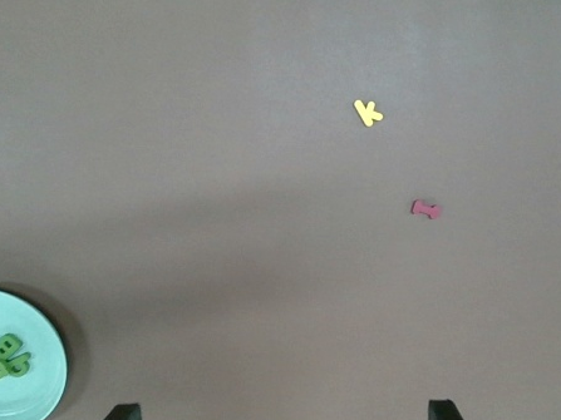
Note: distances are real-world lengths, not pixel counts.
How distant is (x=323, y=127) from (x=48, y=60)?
1.051 feet

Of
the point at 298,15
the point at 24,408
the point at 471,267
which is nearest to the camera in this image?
the point at 298,15

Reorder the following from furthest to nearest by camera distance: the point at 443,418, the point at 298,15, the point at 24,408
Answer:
the point at 24,408 → the point at 298,15 → the point at 443,418

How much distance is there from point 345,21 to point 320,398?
47.1cm

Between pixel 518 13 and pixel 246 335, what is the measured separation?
0.508m

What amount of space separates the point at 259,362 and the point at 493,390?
319mm

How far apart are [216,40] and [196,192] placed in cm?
17.6

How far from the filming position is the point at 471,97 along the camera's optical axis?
1.851 ft

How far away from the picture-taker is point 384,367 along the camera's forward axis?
0.623 meters

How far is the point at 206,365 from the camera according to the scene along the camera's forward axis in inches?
24.81

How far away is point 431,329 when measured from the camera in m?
0.612

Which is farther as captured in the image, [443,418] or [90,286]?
[90,286]

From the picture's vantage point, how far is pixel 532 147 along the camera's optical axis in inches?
22.48

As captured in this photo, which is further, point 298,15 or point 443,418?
point 298,15

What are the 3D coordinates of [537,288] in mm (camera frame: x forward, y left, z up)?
(599, -333, -102)

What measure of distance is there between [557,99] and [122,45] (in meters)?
0.512

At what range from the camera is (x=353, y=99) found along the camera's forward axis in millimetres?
570

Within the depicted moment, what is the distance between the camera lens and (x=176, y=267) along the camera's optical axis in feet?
2.003

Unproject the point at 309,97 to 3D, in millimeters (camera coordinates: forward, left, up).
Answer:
(571, -35, 131)

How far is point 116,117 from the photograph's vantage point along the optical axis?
584 millimetres

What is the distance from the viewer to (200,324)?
2.037ft

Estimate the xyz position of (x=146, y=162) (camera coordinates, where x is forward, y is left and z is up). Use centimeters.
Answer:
(59.1, 15.7, 5.6)
